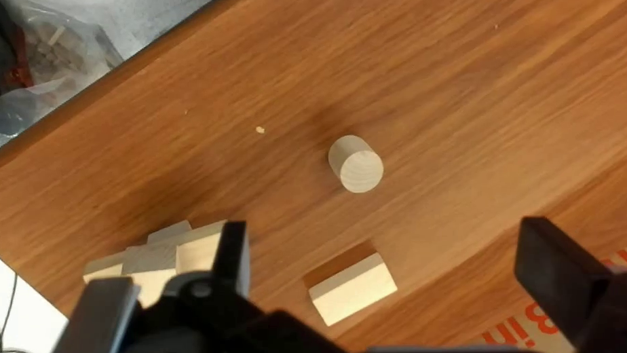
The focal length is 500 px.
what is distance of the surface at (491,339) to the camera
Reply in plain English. About 432 millimetres.
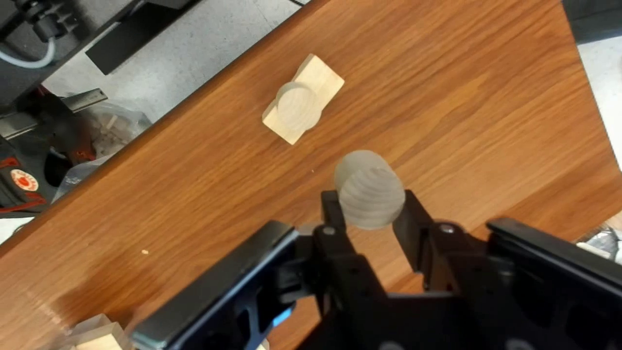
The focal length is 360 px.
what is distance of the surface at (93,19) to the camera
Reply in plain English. About 277 millimetres.
